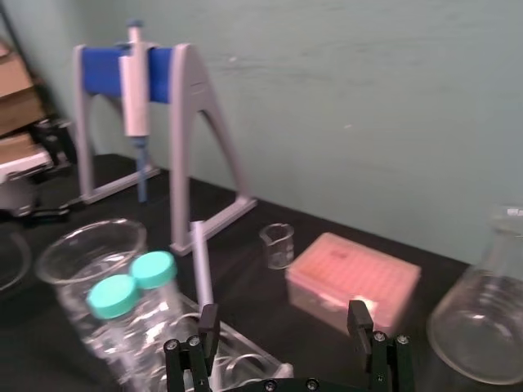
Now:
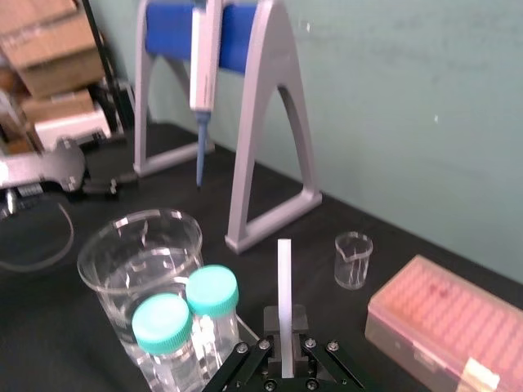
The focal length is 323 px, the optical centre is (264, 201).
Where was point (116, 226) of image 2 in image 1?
[68, 237]
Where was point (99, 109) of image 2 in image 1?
[41, 149]
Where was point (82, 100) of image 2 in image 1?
[21, 143]
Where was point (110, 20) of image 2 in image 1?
[45, 62]
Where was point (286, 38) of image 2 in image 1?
[200, 73]
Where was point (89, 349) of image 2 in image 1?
[52, 352]
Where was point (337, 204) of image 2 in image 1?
[269, 206]
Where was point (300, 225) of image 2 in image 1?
[236, 226]
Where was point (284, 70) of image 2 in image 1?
[203, 97]
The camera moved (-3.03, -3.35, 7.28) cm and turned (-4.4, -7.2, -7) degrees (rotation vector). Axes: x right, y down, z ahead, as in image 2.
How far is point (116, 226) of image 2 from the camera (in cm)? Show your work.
Same point in image 1: (68, 237)
Lens distortion: small
Without the rotation = (68, 237) rotated by (4.4, 7.2, 7) degrees = (119, 190)
Disparity in y = 190 - 226 = -36 px
Pixels from centre = 190 - 201 = -11 px
Depth = (focal length × move down - pixels from centre × move ahead) / disparity = (323 × (-3.35) - (-11) × 7.28) / (-36) = (-1082.05 - (-80.08)) / (-36) = -1001.97 / (-36) = 27.8 cm
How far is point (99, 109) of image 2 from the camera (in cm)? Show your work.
Same point in image 1: (41, 149)
Lens distortion: small
Without the rotation = (41, 149) rotated by (4.4, 7.2, 7) degrees = (102, 105)
Disparity in y = 105 - 109 = -4 px, too small to triangulate
Estimated depth ≈ 157.1 cm
